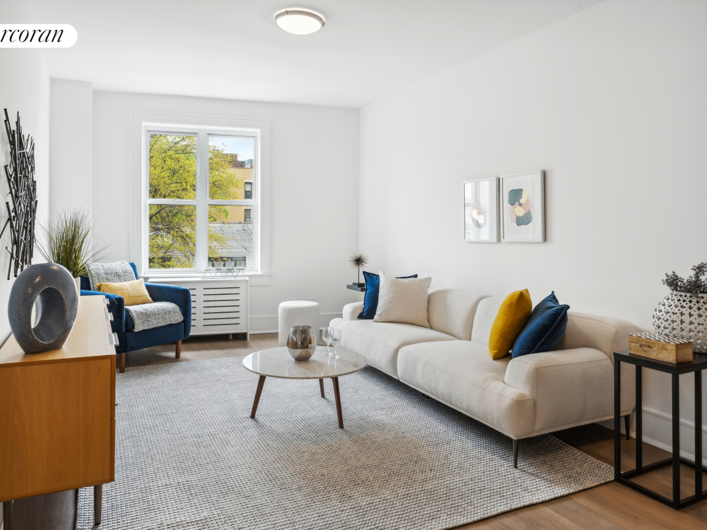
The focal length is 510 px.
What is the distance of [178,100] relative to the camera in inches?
216

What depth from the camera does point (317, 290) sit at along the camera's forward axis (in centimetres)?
610

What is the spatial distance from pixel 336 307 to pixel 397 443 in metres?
3.38

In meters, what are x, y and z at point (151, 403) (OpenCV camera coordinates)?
(-1.38, 0.95, 3.46)

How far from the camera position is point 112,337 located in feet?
7.37

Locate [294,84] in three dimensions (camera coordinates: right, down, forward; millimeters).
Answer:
(-582, -1782, 5049)

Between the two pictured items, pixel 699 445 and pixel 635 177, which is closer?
pixel 699 445

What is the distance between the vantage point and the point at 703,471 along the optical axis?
2622 millimetres

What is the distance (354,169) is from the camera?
6.23 metres

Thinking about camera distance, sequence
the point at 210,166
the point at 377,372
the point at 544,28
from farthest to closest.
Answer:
the point at 210,166, the point at 377,372, the point at 544,28

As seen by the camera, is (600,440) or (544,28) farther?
(544,28)

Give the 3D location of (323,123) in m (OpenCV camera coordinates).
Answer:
(-0.35, -1.68, 6.06)

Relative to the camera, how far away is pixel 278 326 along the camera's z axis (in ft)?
17.7

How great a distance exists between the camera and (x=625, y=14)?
118 inches

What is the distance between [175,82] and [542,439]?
14.4ft

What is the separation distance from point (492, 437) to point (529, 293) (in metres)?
0.97

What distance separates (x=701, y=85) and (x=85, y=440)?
325 cm

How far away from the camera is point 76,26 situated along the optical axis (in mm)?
3553

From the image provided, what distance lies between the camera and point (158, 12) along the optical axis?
3.29 metres

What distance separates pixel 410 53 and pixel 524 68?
0.92 m

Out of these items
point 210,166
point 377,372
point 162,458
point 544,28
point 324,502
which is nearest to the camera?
point 324,502

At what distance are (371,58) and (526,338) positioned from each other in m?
2.66
